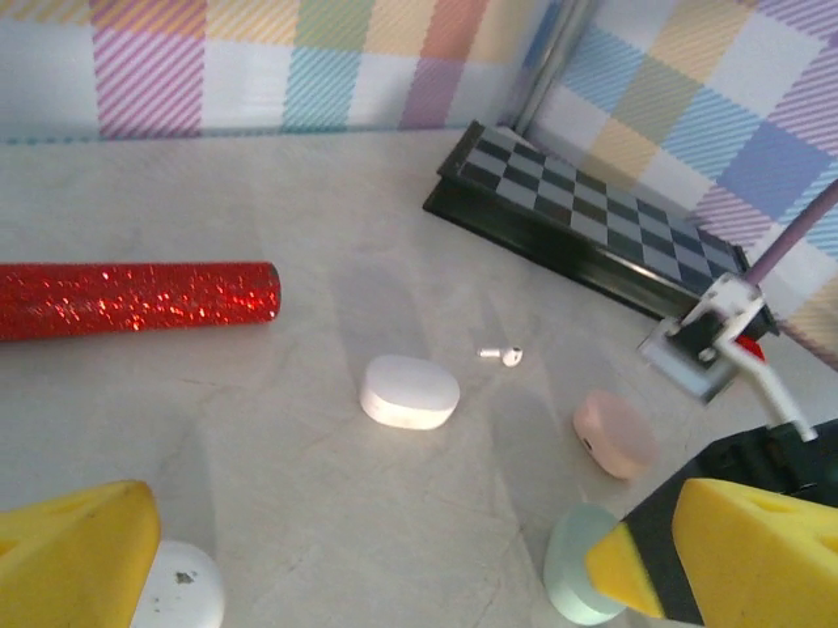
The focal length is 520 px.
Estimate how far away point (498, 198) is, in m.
0.488
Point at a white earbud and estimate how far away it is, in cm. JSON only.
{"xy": [503, 353], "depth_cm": 37.9}
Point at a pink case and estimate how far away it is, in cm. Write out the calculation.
Location: (616, 432)
Edge pixels: (587, 398), (643, 470)
Size in the image = sqrt((643 - 587)^2 + (470 - 398)^2) = 91 px
True size: about 5.7 cm
Depth = focal length * true size / size in the image = 520 * 5.7 / 91 = 32.6 cm
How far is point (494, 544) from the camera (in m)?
0.275
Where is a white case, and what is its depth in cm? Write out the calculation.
Location: (410, 390)
Edge pixels: (362, 385), (458, 401)
Size in the image = sqrt((458 - 362)^2 + (401 - 385)^2) = 97 px
True size: about 5.8 cm
Depth = focal length * true size / size in the image = 520 * 5.8 / 97 = 31.1 cm
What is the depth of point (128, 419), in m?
0.258
